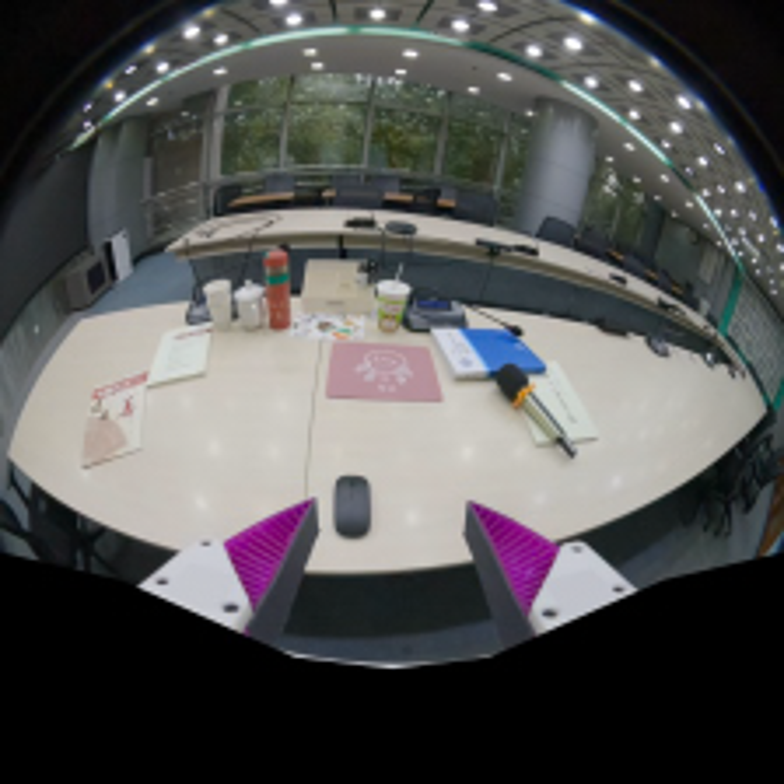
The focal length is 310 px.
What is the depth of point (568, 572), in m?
0.079
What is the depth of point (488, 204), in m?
3.343
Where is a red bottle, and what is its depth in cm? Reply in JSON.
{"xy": [278, 292], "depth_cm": 74.8}
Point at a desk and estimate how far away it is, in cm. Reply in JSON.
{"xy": [246, 439], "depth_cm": 54.1}
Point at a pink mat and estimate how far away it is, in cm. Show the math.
Location: (386, 369)
Edges: (330, 372), (435, 372)
Apparent size = 435 - 330 = 105 px
True size ≈ 25.5 cm
Depth = focal length × true size / apparent size = 310 × 25.5 / 105 = 75.3 cm
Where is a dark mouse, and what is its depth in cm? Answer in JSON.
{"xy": [351, 505], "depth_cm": 44.4}
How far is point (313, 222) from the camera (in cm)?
187.1
